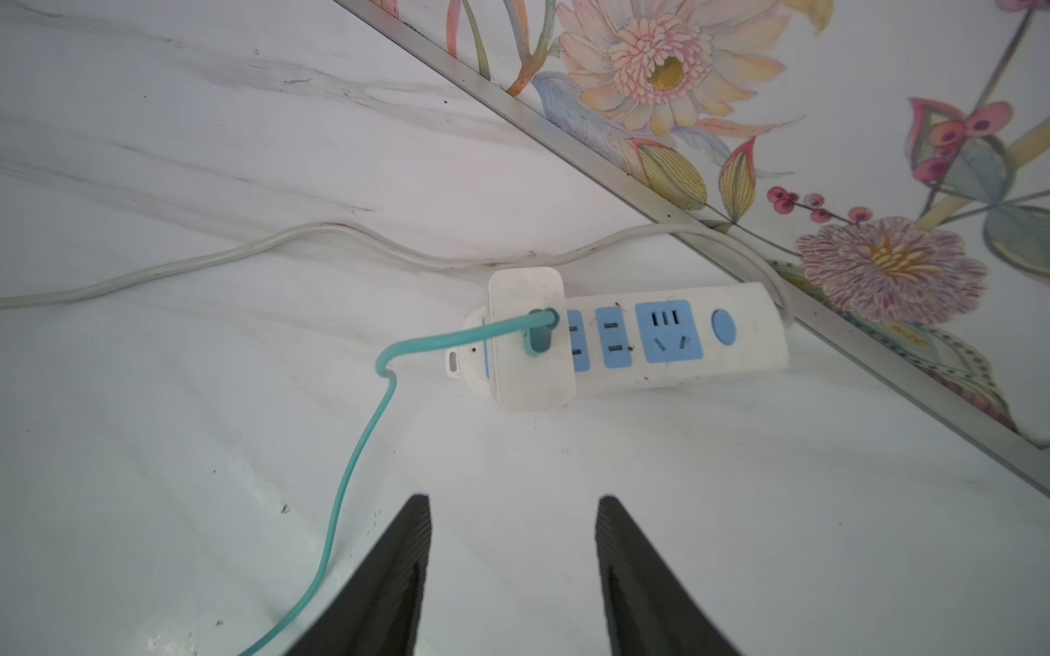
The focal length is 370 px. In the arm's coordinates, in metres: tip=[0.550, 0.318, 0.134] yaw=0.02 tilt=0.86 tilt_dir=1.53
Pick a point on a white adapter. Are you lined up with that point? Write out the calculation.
White adapter: pixel (531, 368)
Where the gripper would land if it went straight down: (501, 500)
Gap right in the image ≈ 0.007 m
Gap up in the image ≈ 0.045 m
Image right, in the arm's axes = (cos(yaw), sin(yaw)) = (cos(0.02), sin(0.02)) = (1.000, 0.020)
Image up, in the arm's axes = (-sin(yaw), cos(yaw)) = (-0.020, 1.000)
Move = gap right × image right + gap up × image up = 0.007 × (1.000, 0.020) + 0.045 × (-0.020, 1.000) = (0.006, 0.045) m
New position = tip + move = (0.550, 0.318) + (0.006, 0.045) = (0.556, 0.363) m
Distance to move = √(0.006² + 0.045²) = 0.045 m
Lined up (within 0.02 m)? 0.045 ≥ 0.02, so no
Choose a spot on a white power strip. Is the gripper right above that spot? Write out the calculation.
White power strip: pixel (682, 335)
Where the gripper would land if it went straight down: (501, 500)
Gap right in the image ≈ 0.099 m
Gap up in the image ≈ 0.080 m
Image right, in the arm's axes = (cos(yaw), sin(yaw)) = (cos(0.02), sin(0.02)) = (1.000, 0.020)
Image up, in the arm's axes = (-sin(yaw), cos(yaw)) = (-0.020, 1.000)
Move = gap right × image right + gap up × image up = 0.099 × (1.000, 0.020) + 0.080 × (-0.020, 1.000) = (0.097, 0.082) m
New position = tip + move = (0.550, 0.318) + (0.097, 0.082) = (0.647, 0.400) m
Distance to move = √(0.097² + 0.082²) = 0.127 m
Lined up (within 0.02 m)? 0.127 ≥ 0.02, so no
